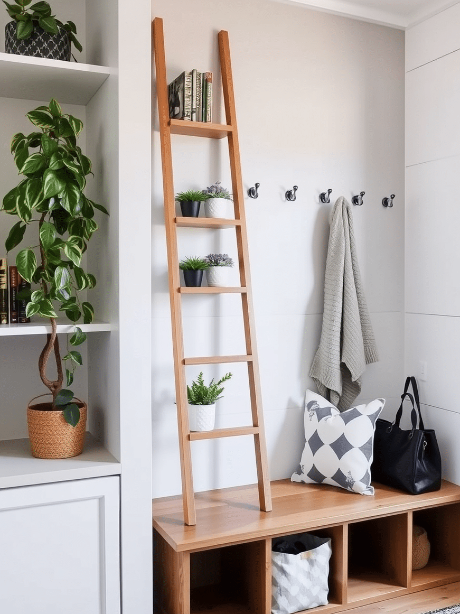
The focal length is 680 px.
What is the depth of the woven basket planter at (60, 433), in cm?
225.0
